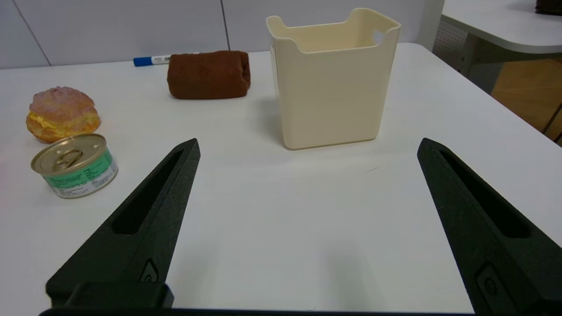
Q: How long is the dark brown folded towel roll at (209, 74) from one end to the other, in centimetres? Just the number.
A: 12.6
Q: How wide is the dark brown folded towel roll at (209, 74) from the gripper's point of view, in centimetres? Just the number.
A: 7.0
Q: depth from camera for the white box at (332, 79)
(in centimetres) Just the number.
A: 27.0
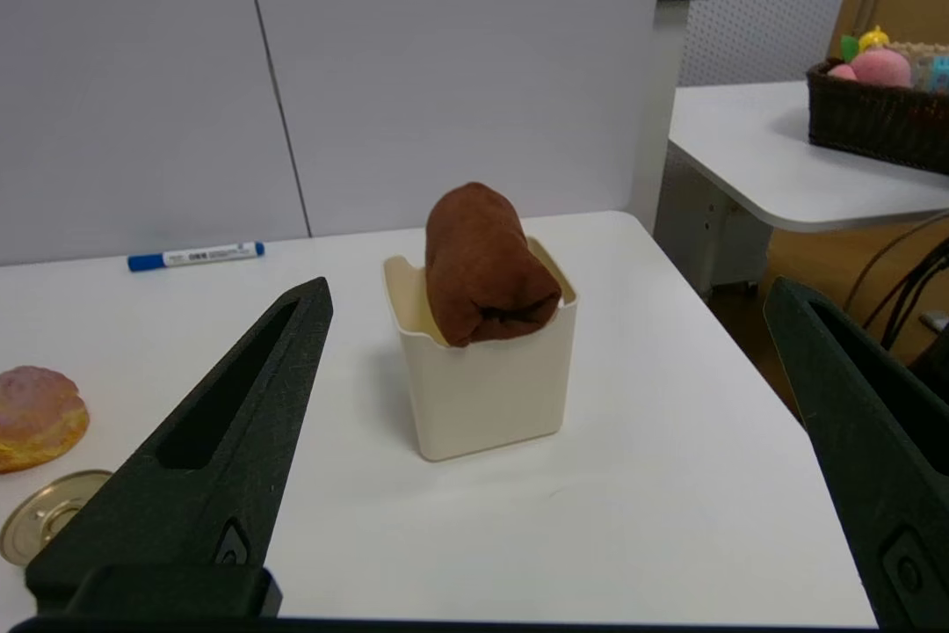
Q: How wide is the towel roll at (484, 265) from the gripper's point of view, in centimetres? Just the number.
A: 7.0
Q: depth from camera for the towel roll at (484, 265)
(in centimetres) Just the number.
A: 33.0
